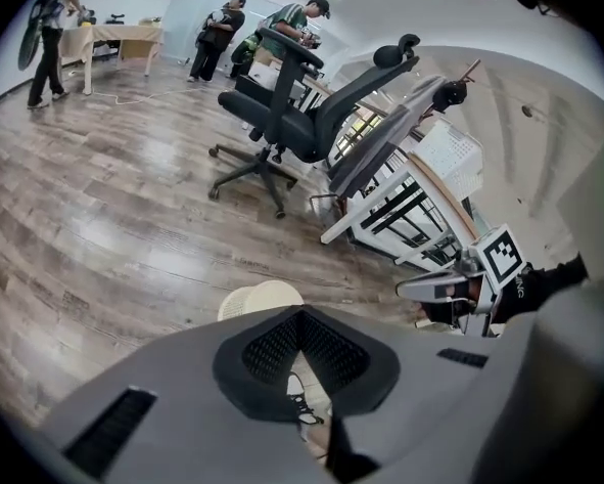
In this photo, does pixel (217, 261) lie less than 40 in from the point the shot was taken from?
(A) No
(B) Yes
(B)
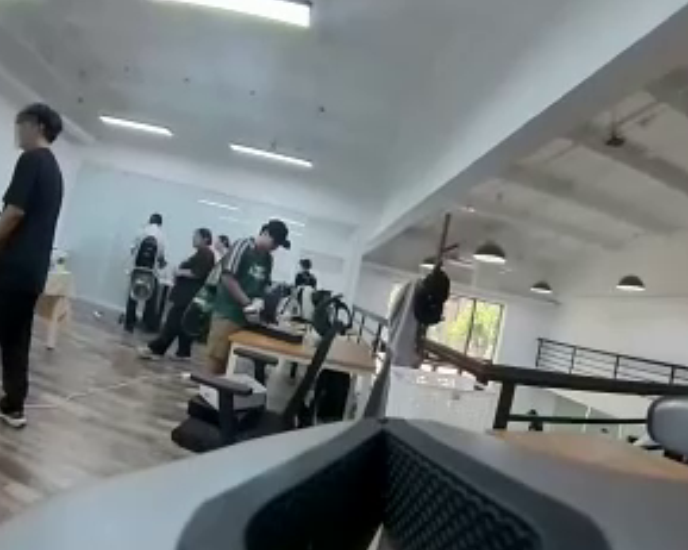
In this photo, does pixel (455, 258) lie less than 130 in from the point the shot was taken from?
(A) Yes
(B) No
(B)
